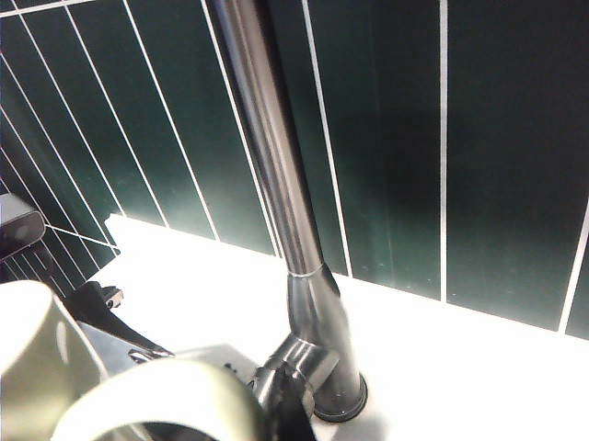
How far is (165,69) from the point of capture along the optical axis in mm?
354

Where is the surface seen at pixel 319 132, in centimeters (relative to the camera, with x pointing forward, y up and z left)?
(30.1, 6.2, -1.4)

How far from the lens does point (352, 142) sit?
291mm

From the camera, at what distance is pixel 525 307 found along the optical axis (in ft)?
0.95

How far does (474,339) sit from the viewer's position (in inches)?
12.22

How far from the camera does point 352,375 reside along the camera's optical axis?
0.31 metres

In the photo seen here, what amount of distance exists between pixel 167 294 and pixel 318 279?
10.84 inches

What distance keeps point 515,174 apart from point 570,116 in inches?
1.66

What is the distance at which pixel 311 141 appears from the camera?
311mm

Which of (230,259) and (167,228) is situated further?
(167,228)

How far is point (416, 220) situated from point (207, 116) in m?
0.20

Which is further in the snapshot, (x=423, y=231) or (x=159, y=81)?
(x=159, y=81)

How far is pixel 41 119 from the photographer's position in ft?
1.72

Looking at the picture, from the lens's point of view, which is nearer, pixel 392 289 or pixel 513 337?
pixel 513 337

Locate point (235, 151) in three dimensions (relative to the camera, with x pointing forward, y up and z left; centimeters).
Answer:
(36.6, 6.0, 5.7)

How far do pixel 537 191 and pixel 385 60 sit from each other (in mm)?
116

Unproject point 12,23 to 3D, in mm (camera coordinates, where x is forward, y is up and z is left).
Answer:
(437, 206, 302)

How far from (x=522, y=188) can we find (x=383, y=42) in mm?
117

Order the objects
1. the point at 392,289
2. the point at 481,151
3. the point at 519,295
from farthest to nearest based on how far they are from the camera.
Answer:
the point at 392,289
the point at 519,295
the point at 481,151

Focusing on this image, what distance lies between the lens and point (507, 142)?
234 millimetres

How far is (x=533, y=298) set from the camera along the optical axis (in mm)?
282

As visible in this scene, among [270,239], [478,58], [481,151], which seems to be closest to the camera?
[478,58]

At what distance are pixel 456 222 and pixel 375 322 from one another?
0.13m
